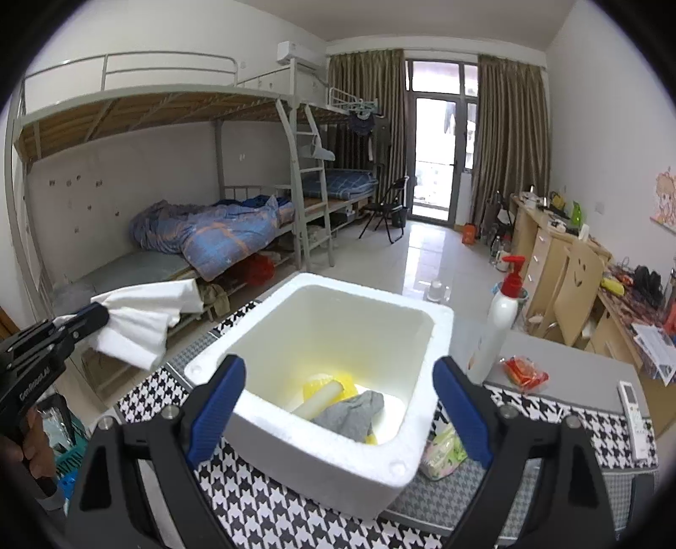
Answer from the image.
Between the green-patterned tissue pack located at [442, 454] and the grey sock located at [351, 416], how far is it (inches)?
It's about 4.5 inches.

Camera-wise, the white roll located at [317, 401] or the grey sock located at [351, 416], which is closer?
The grey sock is nearer.

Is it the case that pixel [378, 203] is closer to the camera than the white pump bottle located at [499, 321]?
no

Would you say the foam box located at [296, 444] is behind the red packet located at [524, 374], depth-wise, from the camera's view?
no

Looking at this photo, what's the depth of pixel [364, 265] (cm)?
The depth is 241.5 centimetres.

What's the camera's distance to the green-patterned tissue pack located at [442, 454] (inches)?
Approximately 8.9 inches.

